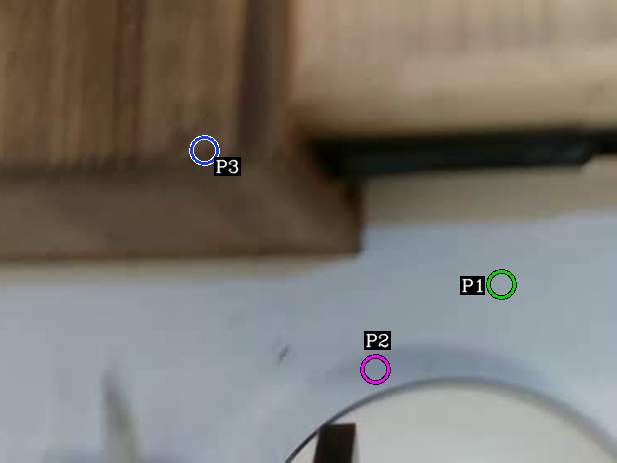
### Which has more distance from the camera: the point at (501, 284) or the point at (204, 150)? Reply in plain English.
That would be the point at (501, 284).

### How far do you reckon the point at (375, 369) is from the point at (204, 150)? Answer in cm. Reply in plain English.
About 15.0 cm apart.

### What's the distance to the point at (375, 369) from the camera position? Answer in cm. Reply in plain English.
Depth: 45.2 cm.

